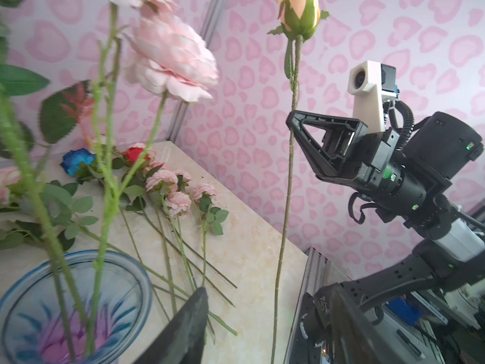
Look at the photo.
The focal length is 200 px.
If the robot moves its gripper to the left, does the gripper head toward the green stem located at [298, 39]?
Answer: No.
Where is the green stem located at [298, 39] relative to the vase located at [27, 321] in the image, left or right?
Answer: Right.
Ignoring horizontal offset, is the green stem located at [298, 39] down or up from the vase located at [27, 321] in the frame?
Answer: Up.
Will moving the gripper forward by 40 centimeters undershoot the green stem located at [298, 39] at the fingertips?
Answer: No.
